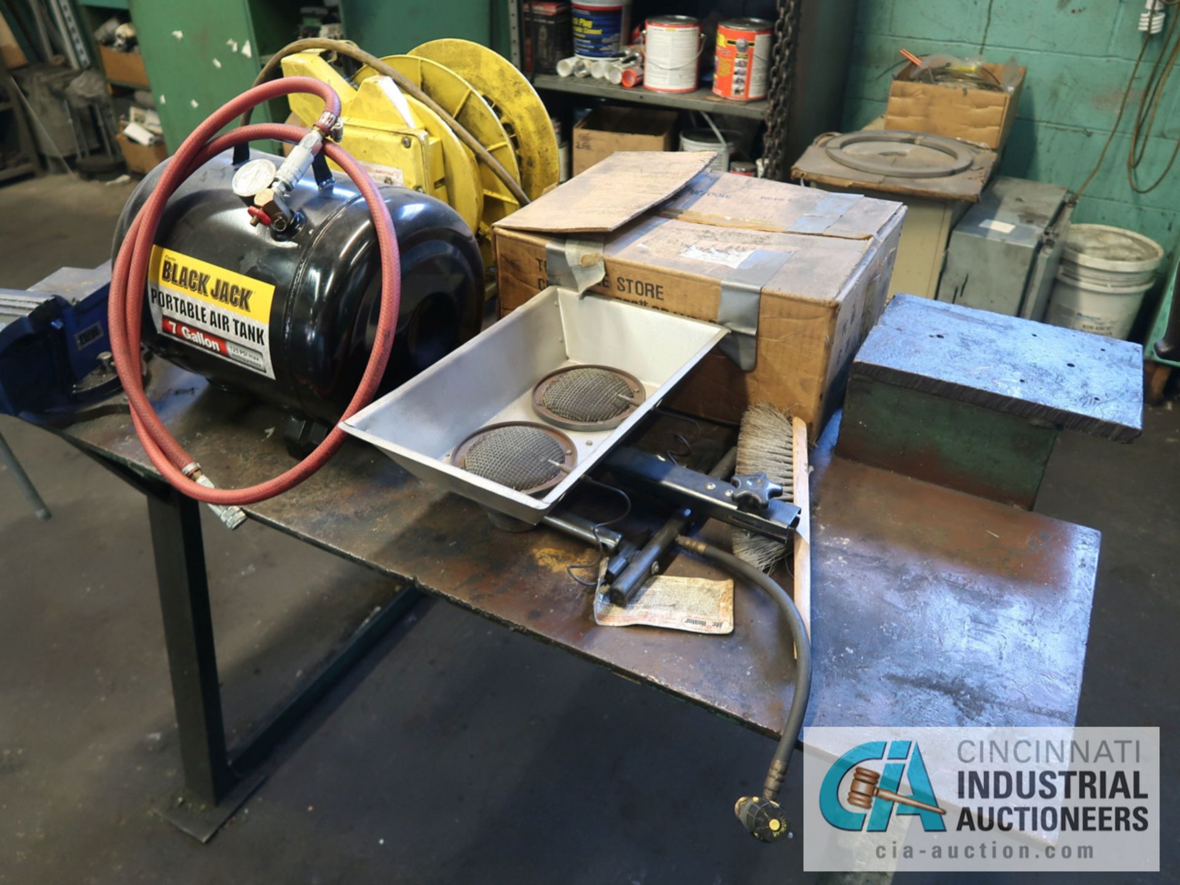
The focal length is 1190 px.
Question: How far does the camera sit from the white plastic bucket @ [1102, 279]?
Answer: 2.85 m.

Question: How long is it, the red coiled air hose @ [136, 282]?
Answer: 0.55 m.

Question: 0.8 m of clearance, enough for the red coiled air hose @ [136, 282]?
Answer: Yes.

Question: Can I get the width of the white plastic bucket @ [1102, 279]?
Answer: 0.28 m.

